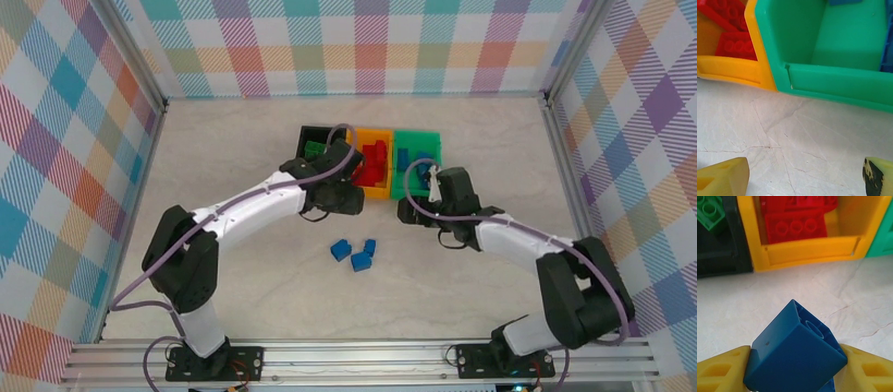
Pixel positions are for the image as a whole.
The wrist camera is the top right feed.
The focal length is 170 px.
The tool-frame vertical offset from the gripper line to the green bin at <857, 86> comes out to 3.3 cm up.
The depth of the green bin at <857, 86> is 11.1 cm.
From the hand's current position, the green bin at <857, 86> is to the right.
